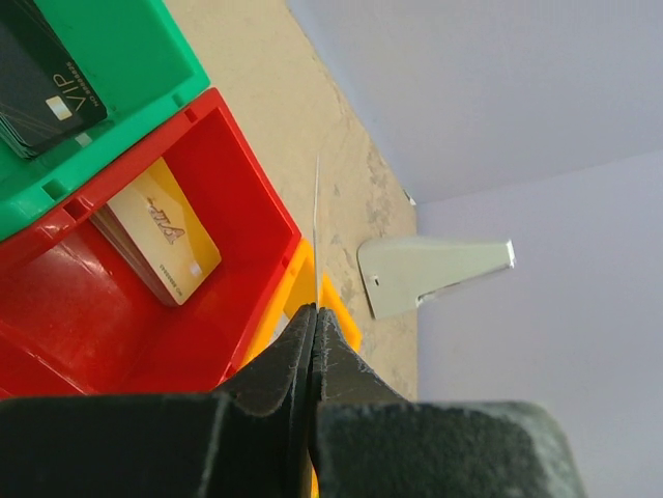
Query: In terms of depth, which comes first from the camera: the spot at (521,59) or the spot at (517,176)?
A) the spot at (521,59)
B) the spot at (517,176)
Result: A)
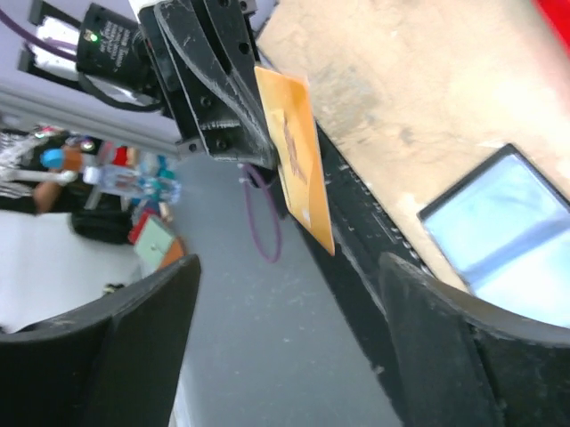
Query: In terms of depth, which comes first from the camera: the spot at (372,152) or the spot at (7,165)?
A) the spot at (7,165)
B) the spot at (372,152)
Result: B)
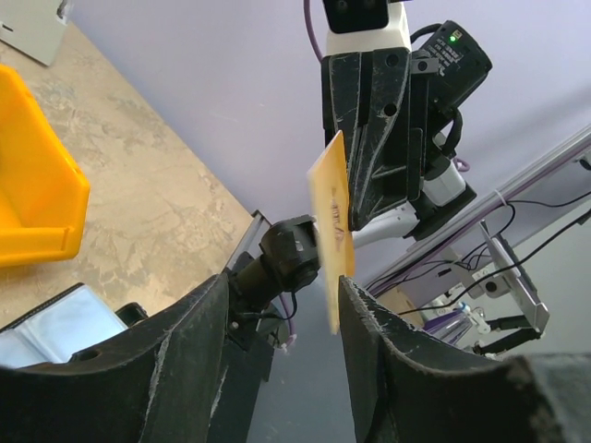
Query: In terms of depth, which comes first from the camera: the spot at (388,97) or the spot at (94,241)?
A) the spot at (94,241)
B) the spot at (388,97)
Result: B)
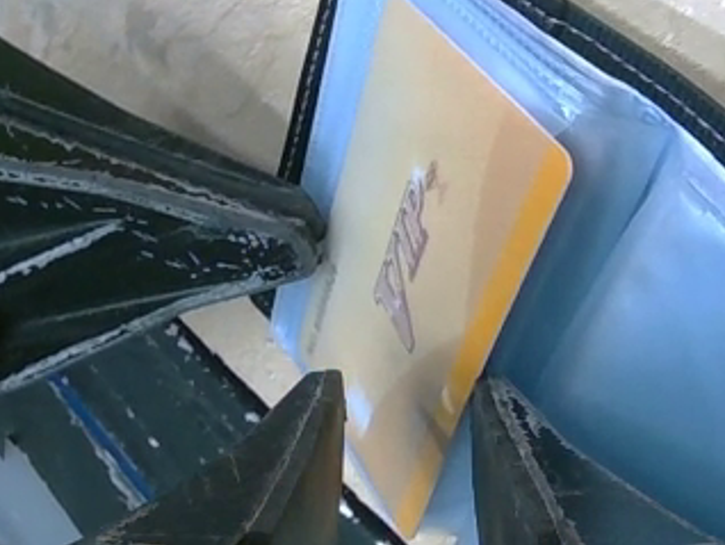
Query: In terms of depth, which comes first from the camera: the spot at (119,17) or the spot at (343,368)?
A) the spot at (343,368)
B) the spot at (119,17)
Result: A)
